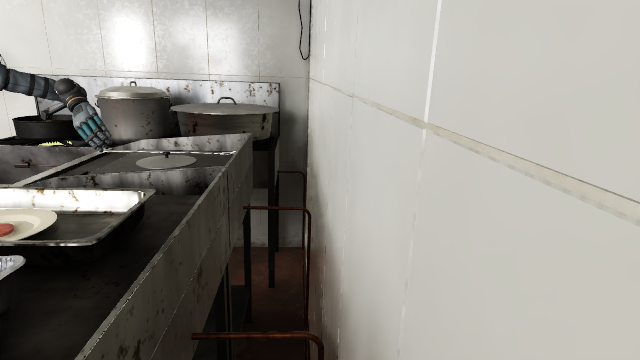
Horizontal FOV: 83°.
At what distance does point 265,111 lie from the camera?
2011mm

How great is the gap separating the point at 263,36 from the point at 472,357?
2.495 metres

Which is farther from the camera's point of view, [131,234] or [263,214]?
[263,214]

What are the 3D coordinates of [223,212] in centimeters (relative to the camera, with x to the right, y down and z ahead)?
(-28.2, 9.5, 106.0)

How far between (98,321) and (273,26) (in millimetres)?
2209

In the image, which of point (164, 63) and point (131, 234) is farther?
point (164, 63)

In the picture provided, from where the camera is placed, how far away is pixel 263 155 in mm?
2054

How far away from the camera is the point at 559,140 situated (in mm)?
122

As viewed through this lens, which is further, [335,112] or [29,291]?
[335,112]

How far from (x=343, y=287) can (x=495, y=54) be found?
1.764 ft

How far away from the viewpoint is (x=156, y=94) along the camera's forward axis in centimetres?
204.4

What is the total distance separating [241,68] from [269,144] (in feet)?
1.779

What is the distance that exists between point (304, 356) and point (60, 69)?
2.354 meters

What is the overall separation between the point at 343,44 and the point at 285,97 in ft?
6.149

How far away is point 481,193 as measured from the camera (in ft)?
0.564

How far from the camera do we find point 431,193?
235mm

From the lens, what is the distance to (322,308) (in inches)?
42.22

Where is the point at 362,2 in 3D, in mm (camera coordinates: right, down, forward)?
(58, -244, 499)

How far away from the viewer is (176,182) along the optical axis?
3.604 ft

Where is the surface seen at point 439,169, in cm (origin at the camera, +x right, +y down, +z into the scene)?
(7.3, -0.6, 22.3)

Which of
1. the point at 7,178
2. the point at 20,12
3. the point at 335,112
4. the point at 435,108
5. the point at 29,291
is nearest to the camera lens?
the point at 435,108

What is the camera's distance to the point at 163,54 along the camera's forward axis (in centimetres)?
239.6

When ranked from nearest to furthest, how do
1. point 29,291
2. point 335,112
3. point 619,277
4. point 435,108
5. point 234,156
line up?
point 619,277 < point 435,108 < point 29,291 < point 335,112 < point 234,156
